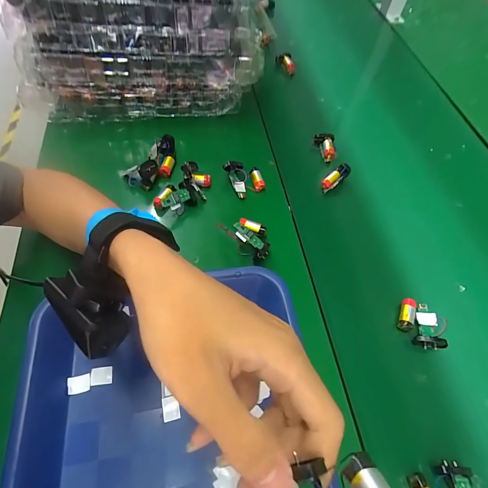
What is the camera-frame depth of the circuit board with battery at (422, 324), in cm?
35.7
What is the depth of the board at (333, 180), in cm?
45.7
